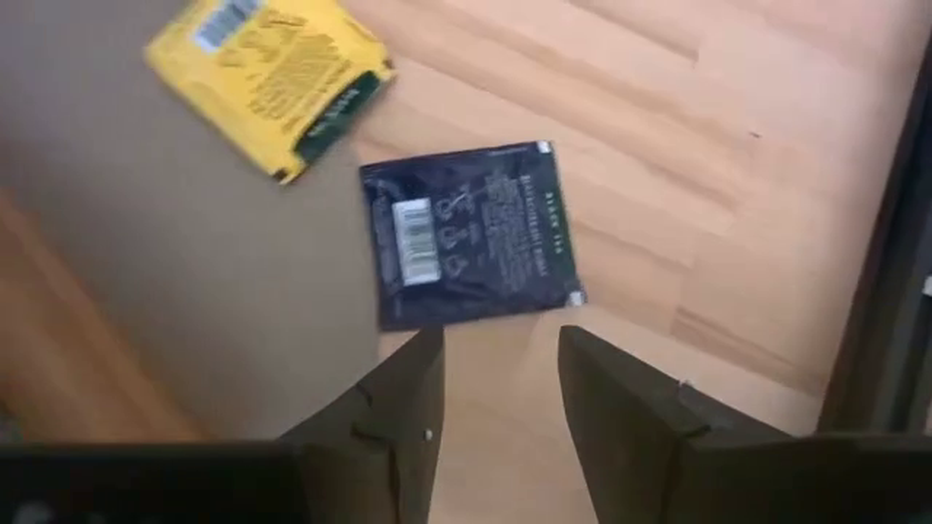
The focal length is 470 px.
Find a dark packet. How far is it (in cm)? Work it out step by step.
Pixel: (468, 213)
Opposite edges: (375, 248), (567, 221)
Span in the image = sqrt((567 - 375)^2 + (248 - 221)^2) = 194 px
Real span: about 7.5 cm
Distance = focal length * real span / span in the image = 470 * 7.5 / 194 = 18.2 cm
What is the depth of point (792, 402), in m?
0.18
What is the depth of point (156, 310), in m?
0.17
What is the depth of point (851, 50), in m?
0.20
